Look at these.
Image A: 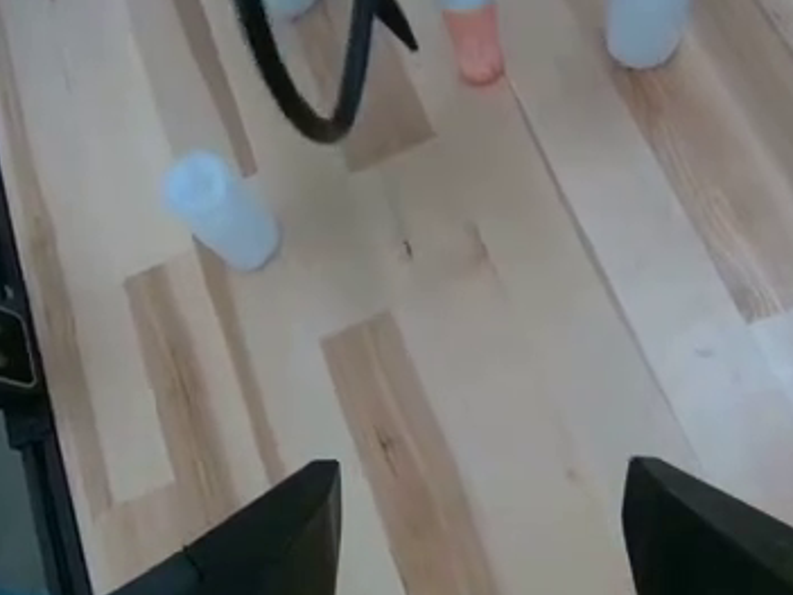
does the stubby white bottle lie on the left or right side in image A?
right
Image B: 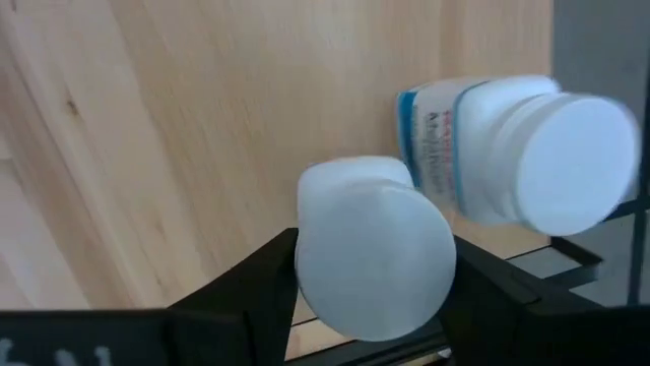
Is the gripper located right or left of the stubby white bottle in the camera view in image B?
left
